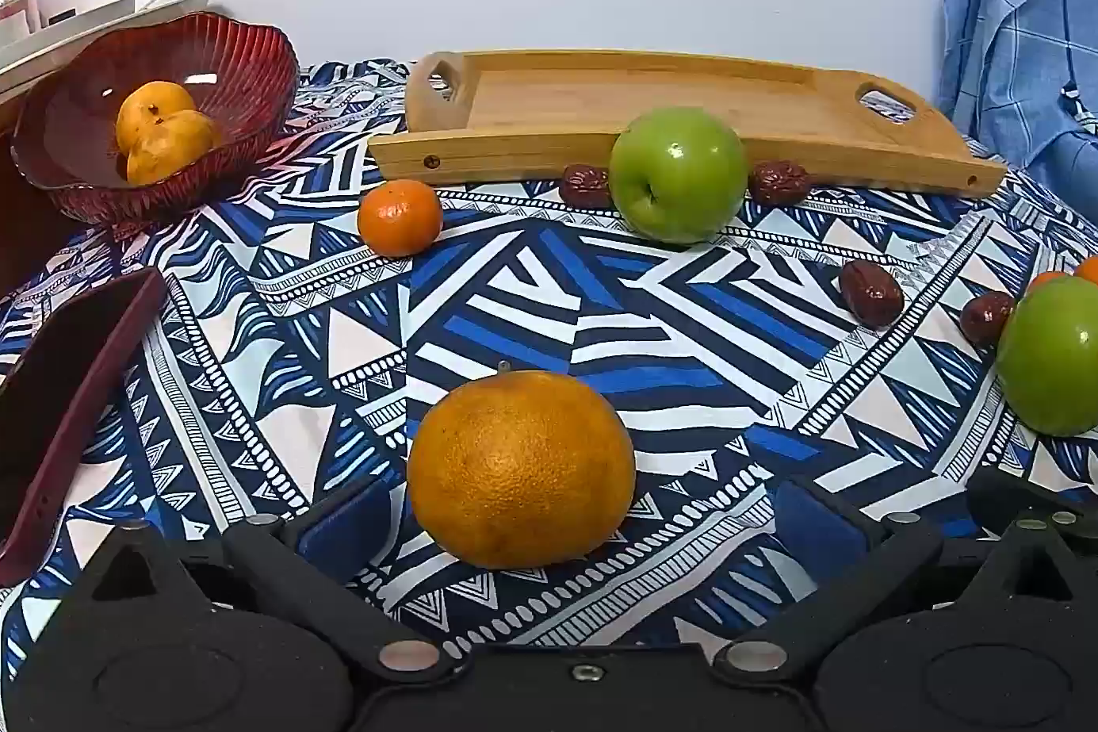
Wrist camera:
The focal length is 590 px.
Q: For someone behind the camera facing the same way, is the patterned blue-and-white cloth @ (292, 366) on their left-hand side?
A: yes
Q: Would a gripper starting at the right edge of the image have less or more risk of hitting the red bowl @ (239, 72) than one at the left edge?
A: less
